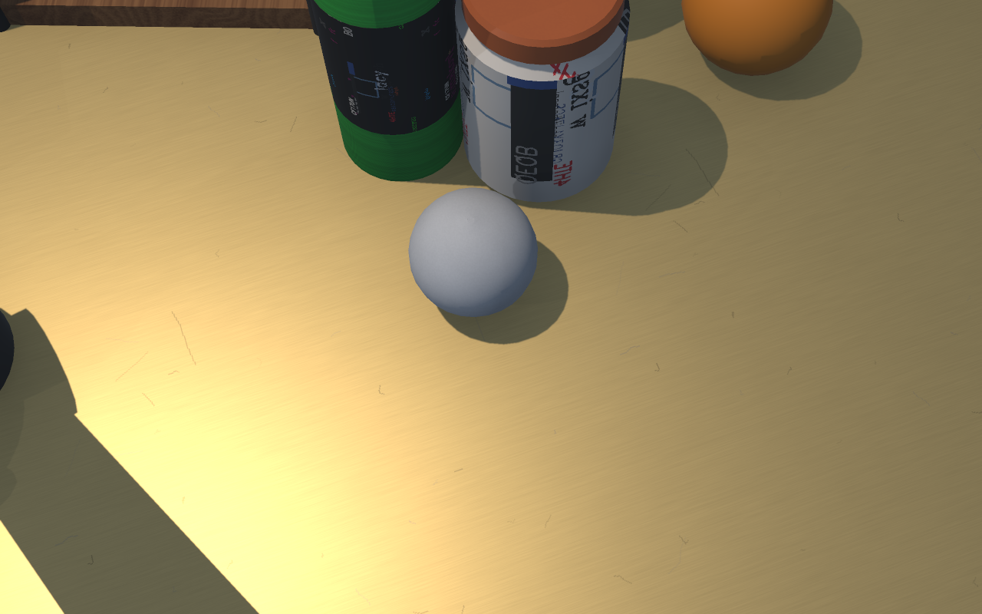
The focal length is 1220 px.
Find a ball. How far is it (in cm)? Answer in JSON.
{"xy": [472, 252], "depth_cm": 50.7}
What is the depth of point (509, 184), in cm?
56.3
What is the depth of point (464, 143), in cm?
57.9
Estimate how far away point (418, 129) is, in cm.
54.9
